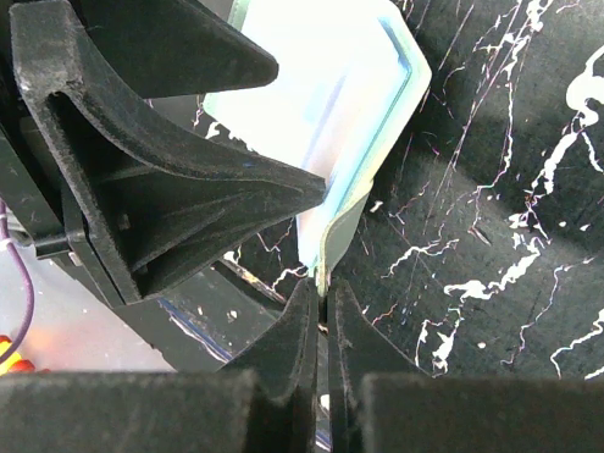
### Check which of the point at (589, 279) and the point at (31, 153) is farther from the camera.
1. the point at (31, 153)
2. the point at (589, 279)
2.

### Which is closest to the camera between the point at (506, 297) and the point at (109, 186)?
1. the point at (506, 297)
2. the point at (109, 186)
2.

### what is distance between the point at (506, 297) and the point at (109, 186)
1. 6.5 cm
2. 3.9 cm
3. 10.6 cm
4. 17.5 cm
4.

### Camera distance of the point at (467, 289)?
1. 13.5 cm
2. 22.7 cm
2.

